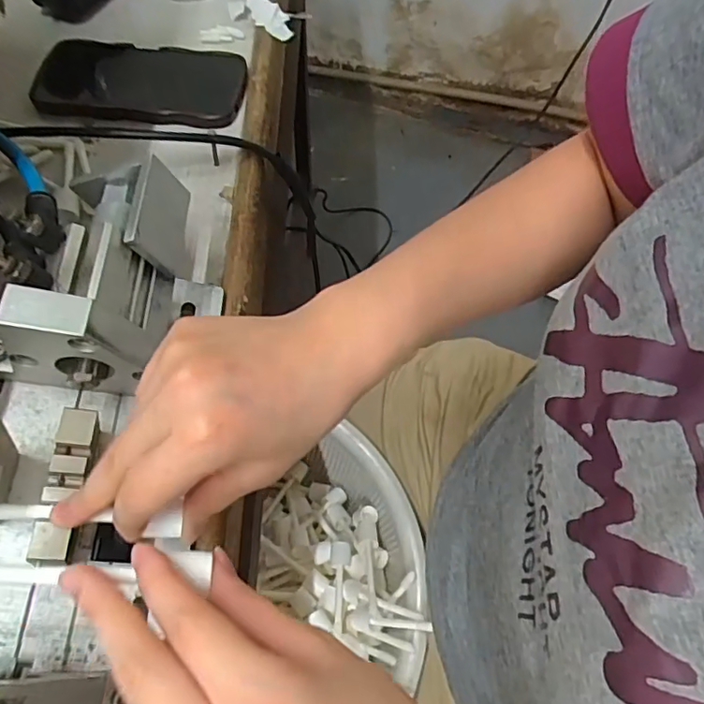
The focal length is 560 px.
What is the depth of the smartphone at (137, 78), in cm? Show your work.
Edge pixels: (35, 75), (245, 92)
True size across the view ≈ 17.7 cm
Size in the image = √((245 - 35)² + (92 - 75)²) = 211 px
Depth = focal length × true size / size in the image = 560 × 17.7 / 211 = 47.0 cm
